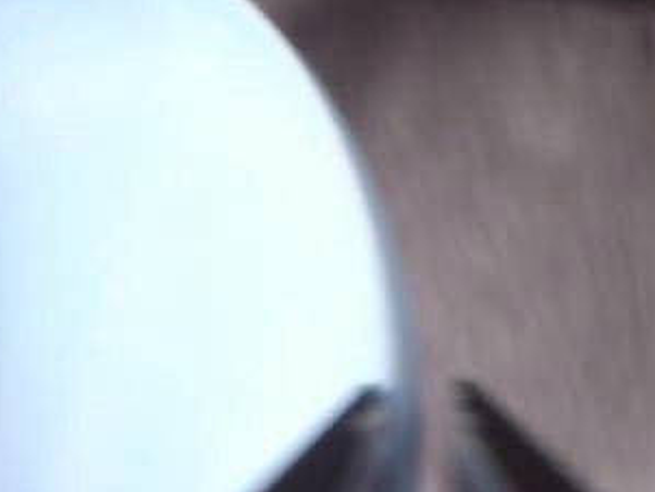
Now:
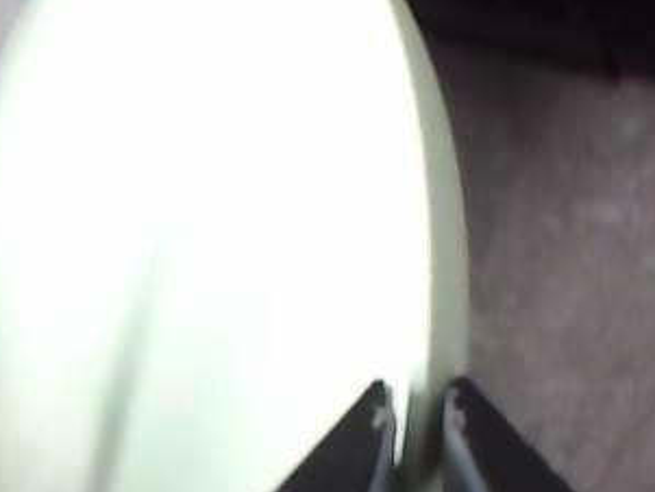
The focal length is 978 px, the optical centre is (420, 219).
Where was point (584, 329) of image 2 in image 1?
hidden
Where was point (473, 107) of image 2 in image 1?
out of view
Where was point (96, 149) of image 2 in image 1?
out of view
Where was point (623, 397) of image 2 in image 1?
hidden
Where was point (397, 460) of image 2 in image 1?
on the gripper
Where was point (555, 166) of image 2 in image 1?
hidden
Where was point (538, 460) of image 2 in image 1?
on the gripper
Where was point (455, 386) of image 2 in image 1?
on the gripper
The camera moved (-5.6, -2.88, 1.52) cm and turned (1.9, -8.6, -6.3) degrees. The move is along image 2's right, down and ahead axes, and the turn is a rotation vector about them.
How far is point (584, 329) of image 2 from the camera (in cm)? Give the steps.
Match in image 1: hidden, so can't triangulate
Depth ~ 30.6 cm
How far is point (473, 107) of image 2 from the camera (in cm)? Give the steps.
Match in image 1: out of view, so can't triangulate
Depth ~ 34.2 cm
